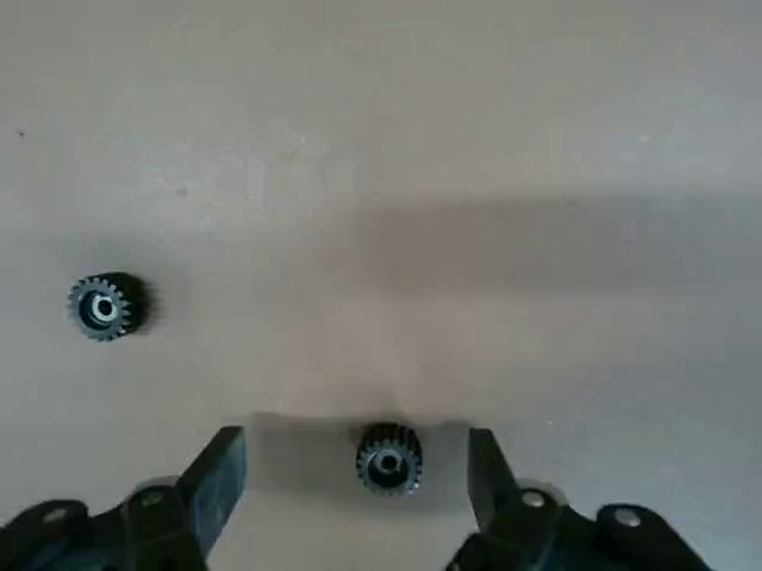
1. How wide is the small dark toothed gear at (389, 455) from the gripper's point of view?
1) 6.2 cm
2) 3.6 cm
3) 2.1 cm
3)
